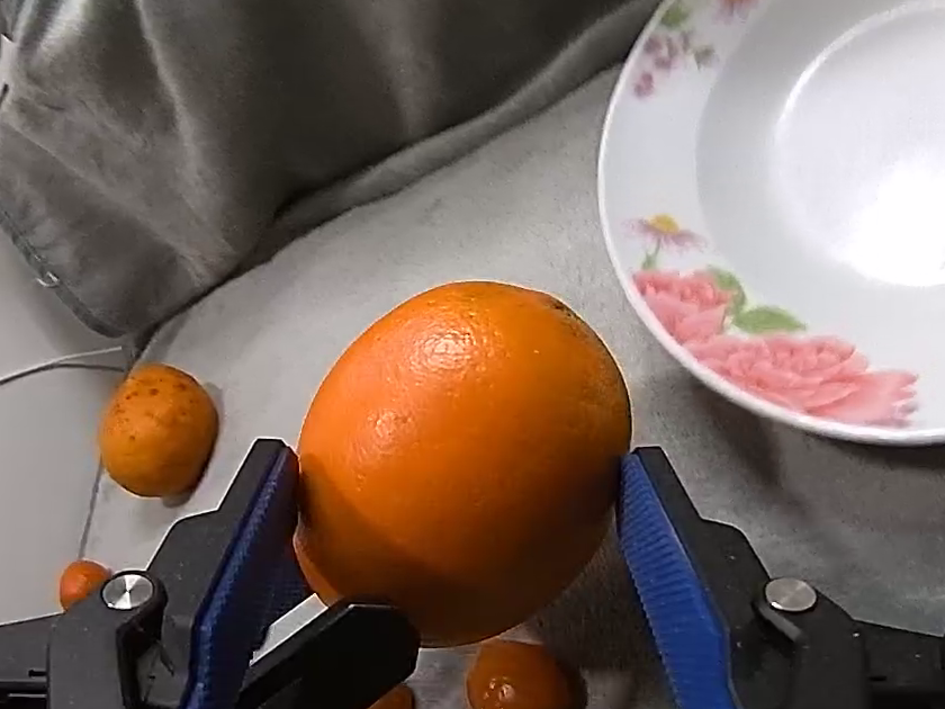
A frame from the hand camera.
**Question:** To grab the smooth orange at (161, 422) from the side while staying clear of the large orange at (467, 437), approach from its left or right side, camera's view?
**Answer:** left

**Question:** Is the left half of the image free of the part of the white floral plate at (936, 142)?
**Answer:** yes

**Question:** Counting the large orange at (467, 437) and the smooth orange at (161, 422), how many lie further right in the image than the smooth orange at (161, 422): none or one?
**Answer:** one

**Question:** If the rule is 'grab the smooth orange at (161, 422) unless it is closer to the camera than the large orange at (467, 437)', should the smooth orange at (161, 422) be grabbed?
**Answer:** yes

**Question:** Suppose one were moved onto the camera's line of sight to the other, both keeping their distances. Which of the large orange at (467, 437) or the smooth orange at (161, 422) would do the blocking?
**Answer:** the large orange

**Question:** To hold on to the white floral plate at (936, 142) for as long as possible while panning, which way should the camera go, left or right?
**Answer:** right

